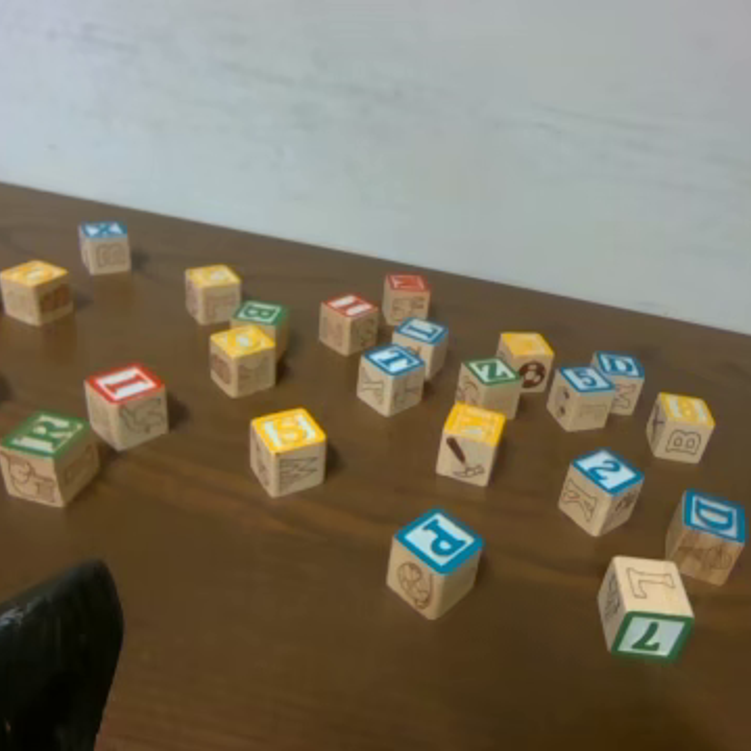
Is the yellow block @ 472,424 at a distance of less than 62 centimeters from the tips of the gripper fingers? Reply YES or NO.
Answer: YES
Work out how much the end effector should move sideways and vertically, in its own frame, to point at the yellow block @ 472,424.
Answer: right 0.8 centimeters, down 11.0 centimeters
